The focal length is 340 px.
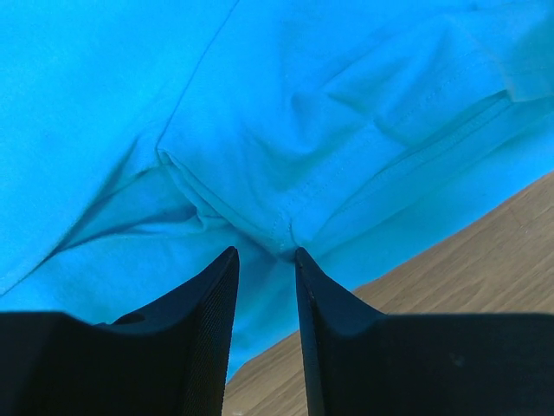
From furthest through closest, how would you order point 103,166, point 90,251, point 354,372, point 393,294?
point 393,294, point 90,251, point 103,166, point 354,372

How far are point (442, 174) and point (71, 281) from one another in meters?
0.176

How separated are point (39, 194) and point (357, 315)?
0.132 metres

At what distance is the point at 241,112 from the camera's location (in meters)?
0.130

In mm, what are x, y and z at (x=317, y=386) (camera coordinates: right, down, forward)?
(7, 34, 66)

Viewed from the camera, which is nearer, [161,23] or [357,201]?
[161,23]

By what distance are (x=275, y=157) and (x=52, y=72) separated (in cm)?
8.9

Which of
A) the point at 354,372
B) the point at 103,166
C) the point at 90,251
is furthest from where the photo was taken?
the point at 90,251

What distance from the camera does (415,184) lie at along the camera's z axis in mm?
159

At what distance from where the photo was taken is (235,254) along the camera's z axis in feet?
0.448

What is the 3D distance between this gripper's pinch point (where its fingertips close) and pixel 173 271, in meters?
0.044

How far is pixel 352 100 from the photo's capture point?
0.137 meters

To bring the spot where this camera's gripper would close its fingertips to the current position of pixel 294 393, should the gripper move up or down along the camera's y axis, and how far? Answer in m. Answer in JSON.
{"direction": "down", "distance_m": 0.086}

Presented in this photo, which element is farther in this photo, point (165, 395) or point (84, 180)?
point (84, 180)

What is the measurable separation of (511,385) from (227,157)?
11.6cm

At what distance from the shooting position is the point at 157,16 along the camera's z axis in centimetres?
12.5

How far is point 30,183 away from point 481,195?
0.205 metres

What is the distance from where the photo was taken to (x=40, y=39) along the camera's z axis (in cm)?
12.2

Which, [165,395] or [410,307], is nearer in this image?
[165,395]

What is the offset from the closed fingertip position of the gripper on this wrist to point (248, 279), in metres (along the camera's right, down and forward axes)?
(-0.009, 0.013, 0.013)

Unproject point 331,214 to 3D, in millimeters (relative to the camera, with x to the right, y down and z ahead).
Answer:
(23, 1, 153)

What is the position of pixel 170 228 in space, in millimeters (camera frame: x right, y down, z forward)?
(-45, 7, 141)

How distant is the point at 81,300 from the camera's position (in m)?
0.150

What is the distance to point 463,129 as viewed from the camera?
0.152 metres

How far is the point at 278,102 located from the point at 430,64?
0.206ft

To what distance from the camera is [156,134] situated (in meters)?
0.123

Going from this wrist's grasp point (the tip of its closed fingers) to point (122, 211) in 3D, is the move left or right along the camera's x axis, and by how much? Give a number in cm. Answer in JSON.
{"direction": "left", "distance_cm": 6.0}
